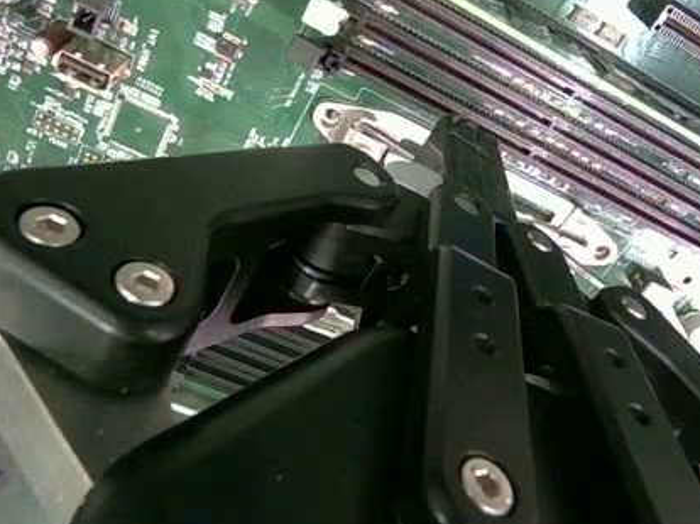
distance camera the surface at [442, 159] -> 141 millimeters
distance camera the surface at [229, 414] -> 71 millimeters
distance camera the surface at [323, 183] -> 110 millimeters
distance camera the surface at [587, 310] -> 115 millimeters
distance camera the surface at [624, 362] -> 95 millimeters
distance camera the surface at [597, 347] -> 96 millimeters
